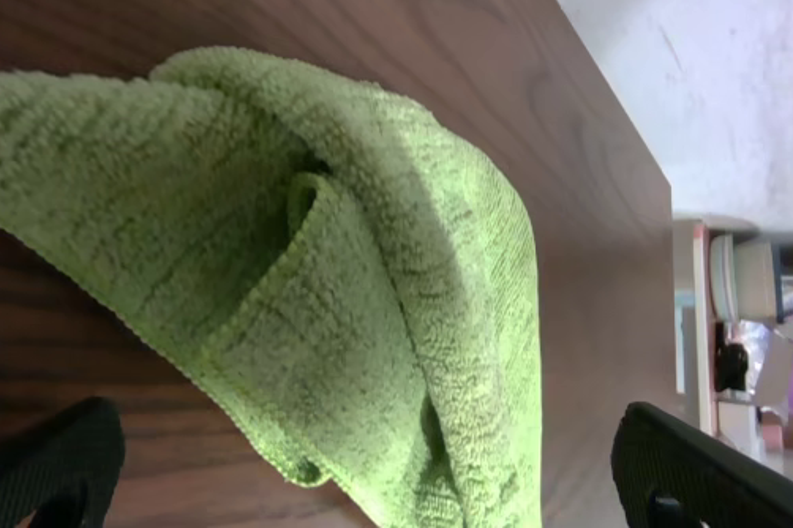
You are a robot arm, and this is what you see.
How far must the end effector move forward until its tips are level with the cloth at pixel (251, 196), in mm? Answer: around 41 mm
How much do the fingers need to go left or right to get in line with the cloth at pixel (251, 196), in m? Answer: left 0.025 m
